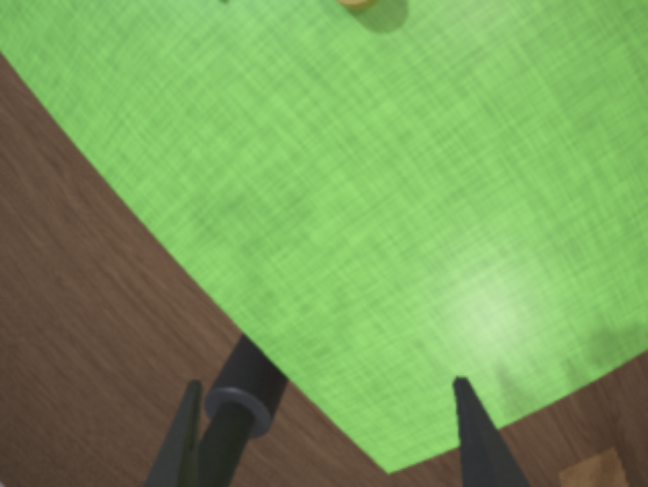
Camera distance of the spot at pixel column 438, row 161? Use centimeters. 36 centimeters
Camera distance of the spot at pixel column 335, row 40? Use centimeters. 34 centimeters
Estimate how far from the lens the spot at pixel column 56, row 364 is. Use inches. 73 inches
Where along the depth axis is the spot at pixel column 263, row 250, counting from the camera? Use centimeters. 43 centimeters
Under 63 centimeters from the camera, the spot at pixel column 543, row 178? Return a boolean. true
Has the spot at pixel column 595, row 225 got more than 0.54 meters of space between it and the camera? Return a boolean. false
